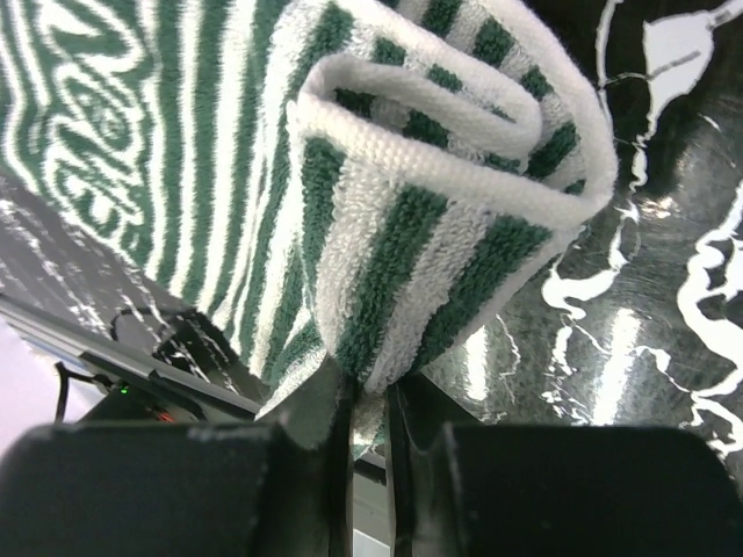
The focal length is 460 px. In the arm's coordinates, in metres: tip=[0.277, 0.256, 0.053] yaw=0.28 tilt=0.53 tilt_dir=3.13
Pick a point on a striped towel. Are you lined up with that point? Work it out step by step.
Striped towel: pixel (344, 174)
Where the gripper would land: (427, 265)
Gap right in the picture: about 0.009 m, after correcting for the viewing angle (in raw pixels, the point is left of the landing spot)
Gap up in the picture: about 0.073 m
Picture right, in the arm's axes = (cos(yaw), sin(yaw)) = (cos(0.28), sin(0.28)) = (0.961, 0.276)
Picture up, in the arm's axes = (-sin(yaw), cos(yaw)) = (-0.276, 0.961)
Move = gap right * picture right + gap up * picture up = 0.009 * (0.961, 0.276) + 0.073 * (-0.276, 0.961) = (-0.011, 0.073) m
Goal = tip + move = (0.277, 0.256) + (-0.011, 0.073) = (0.266, 0.329) m
Length of the move = sqrt((-0.011)^2 + 0.073^2) = 0.074 m
Lined up (within 0.02 m)? 0.074 >= 0.02, so no
